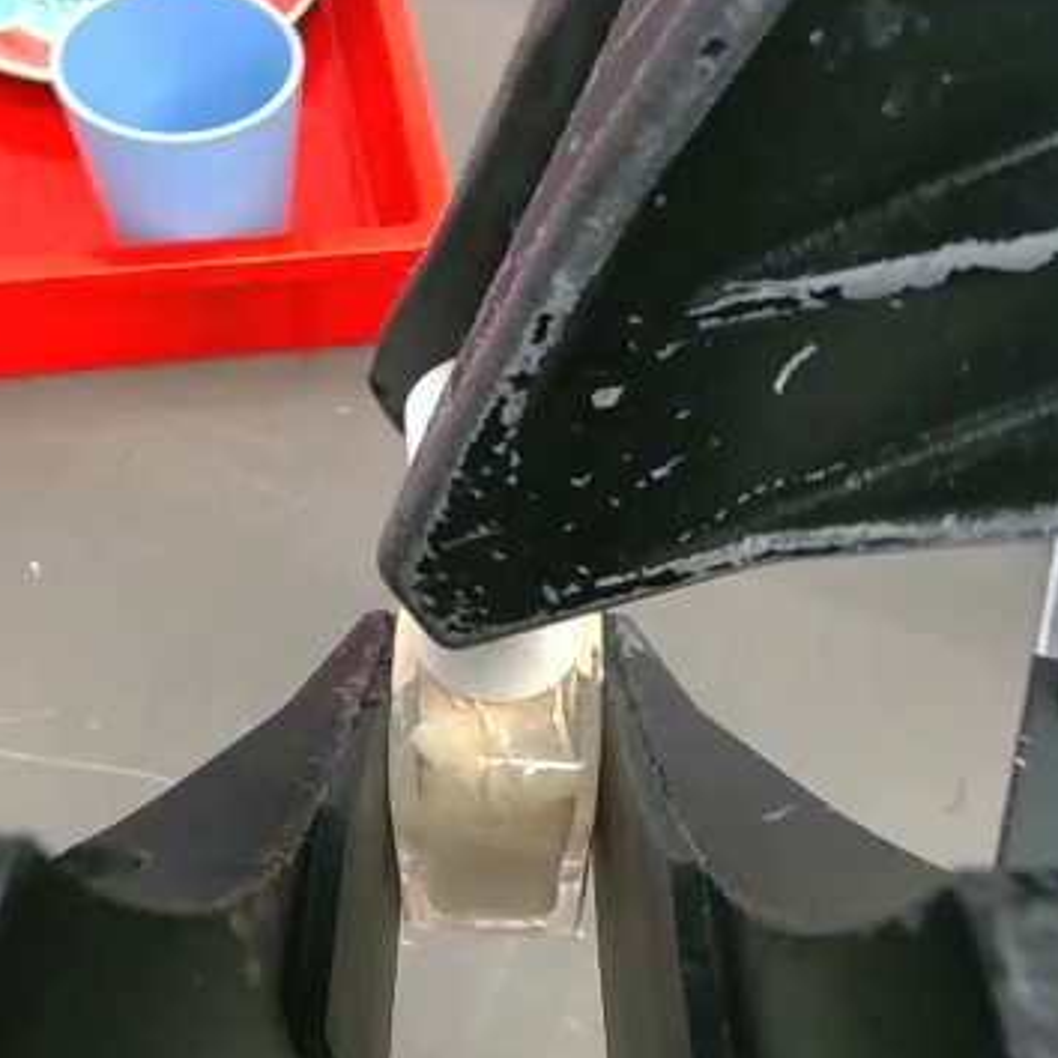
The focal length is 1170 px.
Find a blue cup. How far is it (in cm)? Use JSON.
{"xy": [180, 73], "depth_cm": 46.0}
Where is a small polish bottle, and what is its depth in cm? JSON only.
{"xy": [491, 721], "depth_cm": 10.9}
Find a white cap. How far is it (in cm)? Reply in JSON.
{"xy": [518, 667], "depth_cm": 10.8}
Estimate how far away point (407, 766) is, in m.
0.110
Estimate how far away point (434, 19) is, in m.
0.655
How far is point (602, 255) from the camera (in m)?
0.067
